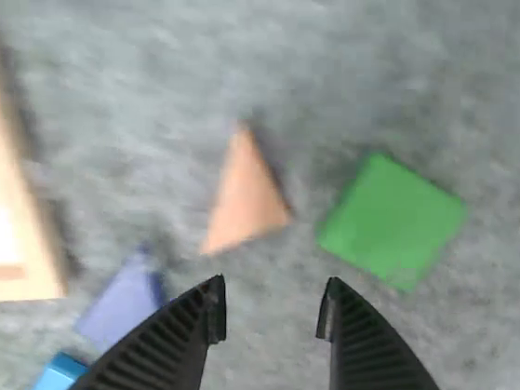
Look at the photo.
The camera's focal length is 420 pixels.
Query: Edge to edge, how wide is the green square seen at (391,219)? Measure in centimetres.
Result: Approximately 3.6 centimetres.
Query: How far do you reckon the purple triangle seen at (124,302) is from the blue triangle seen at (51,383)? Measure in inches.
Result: Approximately 2.0 inches.
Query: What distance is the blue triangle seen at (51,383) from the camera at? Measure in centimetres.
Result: Approximately 17.2 centimetres.
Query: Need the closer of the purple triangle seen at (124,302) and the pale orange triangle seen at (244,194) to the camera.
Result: The pale orange triangle.
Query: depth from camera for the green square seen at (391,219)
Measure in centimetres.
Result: Approximately 13.3 centimetres.
